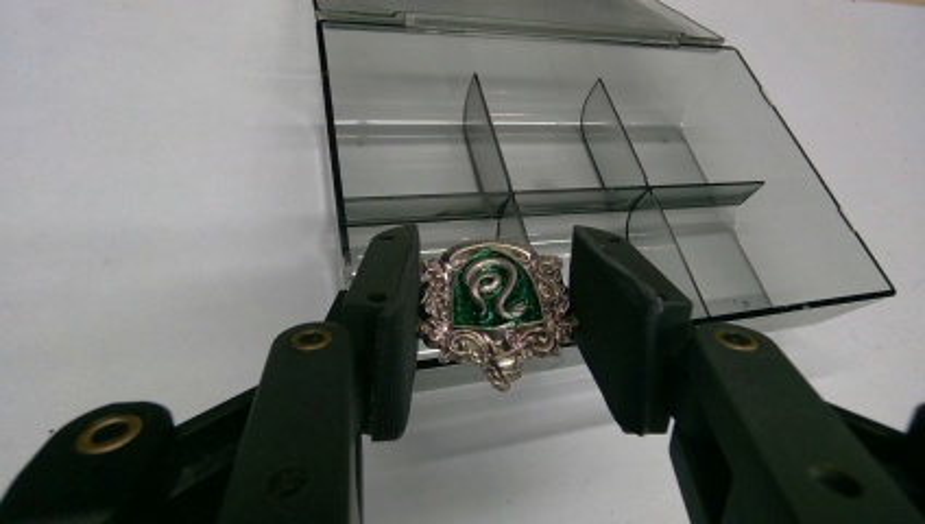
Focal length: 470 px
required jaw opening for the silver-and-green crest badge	30 millimeters
